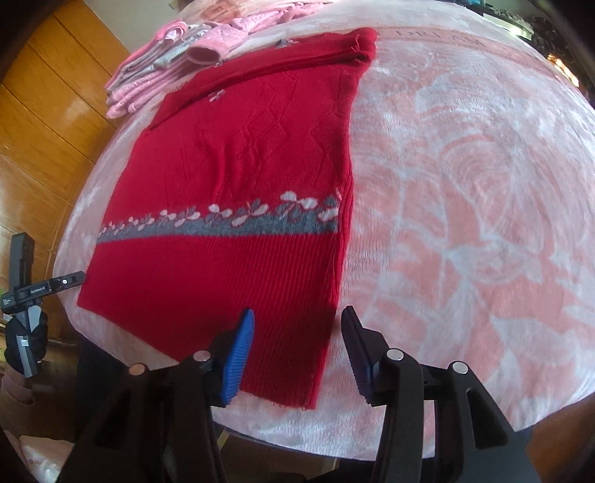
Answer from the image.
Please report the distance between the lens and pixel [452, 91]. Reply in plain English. Pixel [452, 91] appears at a camera distance of 6.6 inches.
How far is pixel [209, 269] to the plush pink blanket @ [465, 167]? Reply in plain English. The distance from pixel [209, 269] to the plush pink blanket @ [465, 167] is 9.0 inches.
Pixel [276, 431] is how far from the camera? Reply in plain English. From the lens, pixel [276, 431] is about 4.7 inches away.
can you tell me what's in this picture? a red knitted garment with a grey floral band is spread out on a pink and white patterned cover, with folded fabrics behind it and black gripper jaws in front.
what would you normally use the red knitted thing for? wearing to keep warm
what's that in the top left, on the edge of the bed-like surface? it's a pile of folded pink and grey fabric.
